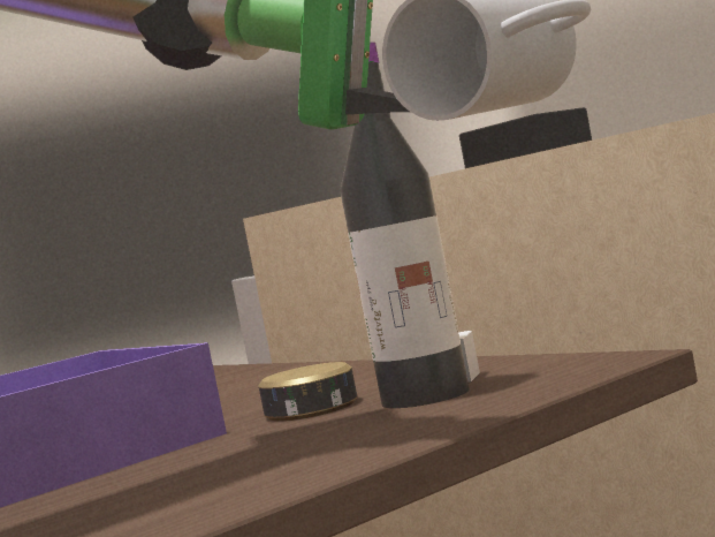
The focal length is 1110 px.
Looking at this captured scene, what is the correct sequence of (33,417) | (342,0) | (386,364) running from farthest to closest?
(386,364) → (33,417) → (342,0)

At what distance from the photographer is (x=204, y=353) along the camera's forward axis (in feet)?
3.10

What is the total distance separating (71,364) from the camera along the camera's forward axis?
3.532 ft

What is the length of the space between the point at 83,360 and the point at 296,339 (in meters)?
0.54

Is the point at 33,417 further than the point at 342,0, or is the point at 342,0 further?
the point at 33,417

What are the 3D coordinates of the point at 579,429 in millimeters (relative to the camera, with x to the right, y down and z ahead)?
(167, 121, 830)

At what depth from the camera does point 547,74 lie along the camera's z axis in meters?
0.72

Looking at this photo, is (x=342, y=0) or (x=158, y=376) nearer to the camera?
(x=342, y=0)

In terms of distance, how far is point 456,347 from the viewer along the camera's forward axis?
920 millimetres

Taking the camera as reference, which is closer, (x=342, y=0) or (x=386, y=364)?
(x=342, y=0)

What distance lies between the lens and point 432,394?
90.4cm

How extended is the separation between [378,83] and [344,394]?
0.27 metres

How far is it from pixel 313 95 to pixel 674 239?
1.518ft

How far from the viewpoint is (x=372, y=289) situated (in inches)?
35.86

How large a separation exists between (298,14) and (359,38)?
0.151 ft

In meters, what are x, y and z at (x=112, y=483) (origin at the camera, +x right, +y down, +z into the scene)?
(-0.185, 0.162, 0.831)

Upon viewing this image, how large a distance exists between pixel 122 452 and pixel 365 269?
0.808 ft

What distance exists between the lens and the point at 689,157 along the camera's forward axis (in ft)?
3.44

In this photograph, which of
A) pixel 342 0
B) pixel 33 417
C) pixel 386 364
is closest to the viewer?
pixel 342 0

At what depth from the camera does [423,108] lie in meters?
0.69

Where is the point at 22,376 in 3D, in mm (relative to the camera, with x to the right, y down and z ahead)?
(-316, 102, 1044)

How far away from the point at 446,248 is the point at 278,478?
630mm

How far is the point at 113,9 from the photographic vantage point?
0.80 meters
